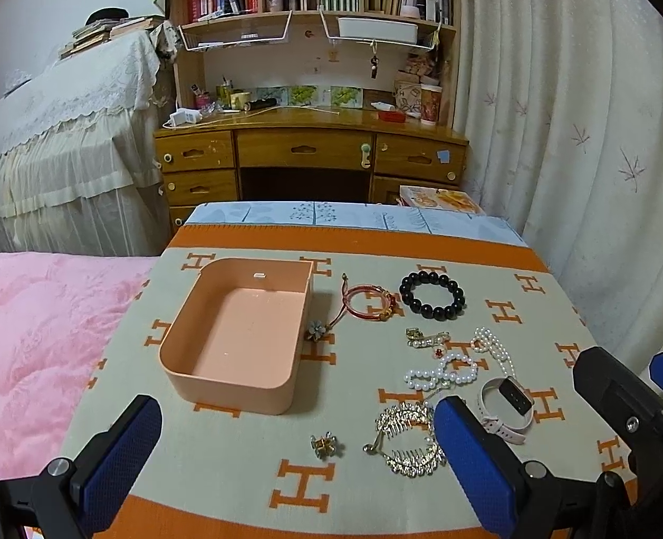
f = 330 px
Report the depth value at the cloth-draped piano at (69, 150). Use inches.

That's 38.4 inches.

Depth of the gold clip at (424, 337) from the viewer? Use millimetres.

I'd estimate 355 millimetres.

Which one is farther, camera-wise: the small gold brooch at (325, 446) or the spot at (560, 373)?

It's the spot at (560, 373).

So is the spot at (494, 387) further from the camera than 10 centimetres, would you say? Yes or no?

Yes.

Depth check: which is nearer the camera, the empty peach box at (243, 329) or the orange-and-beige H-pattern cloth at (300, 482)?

Closer: the orange-and-beige H-pattern cloth

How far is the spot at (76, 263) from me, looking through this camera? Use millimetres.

It's 663 millimetres away.

